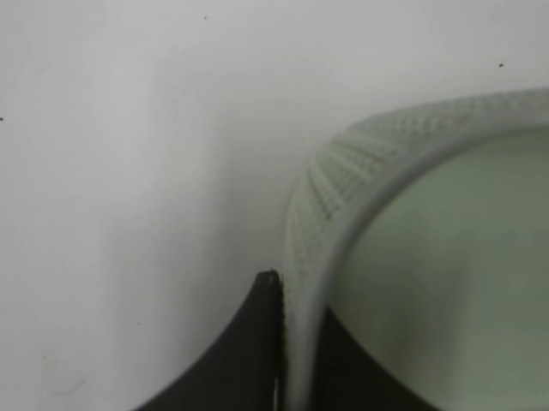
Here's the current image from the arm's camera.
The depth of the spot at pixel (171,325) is 211 mm.
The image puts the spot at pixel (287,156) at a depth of 202 mm.
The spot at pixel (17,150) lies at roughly 188 mm from the camera.
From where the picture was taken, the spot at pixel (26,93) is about 184 mm away.
